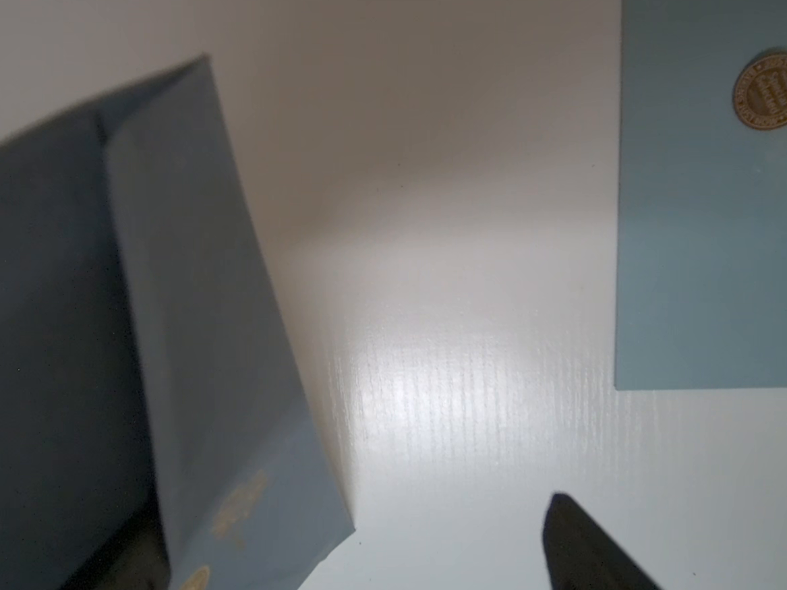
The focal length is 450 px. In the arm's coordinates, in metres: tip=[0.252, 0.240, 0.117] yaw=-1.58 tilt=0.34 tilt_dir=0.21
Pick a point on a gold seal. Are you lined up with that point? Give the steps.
Gold seal: at (777, 83)
Spot straight below the gripper: (376, 353)
Offset right in the picture ≈ 0.154 m
Offset up in the picture ≈ 0.108 m
Picture right, in the arm's axes = (cos(yaw), sin(yaw)) = (cos(-1.58), sin(-1.58)) = (-0.009, -1.000)
Picture up, in the arm's axes = (-sin(yaw), cos(yaw)) = (1.000, -0.009)
Move = offset right · picture right + offset up · picture up = 0.154 · (-0.009, -1.000) + 0.108 · (1.000, -0.009) = (0.107, -0.155) m
Goal = tip + move = (0.252, 0.240) + (0.107, -0.155) = (0.359, 0.085) m
Distance to move = √(0.107² + (-0.155)²) = 0.188 m
Lined up (within 0.02 m)? 0.188 ≥ 0.02, so no
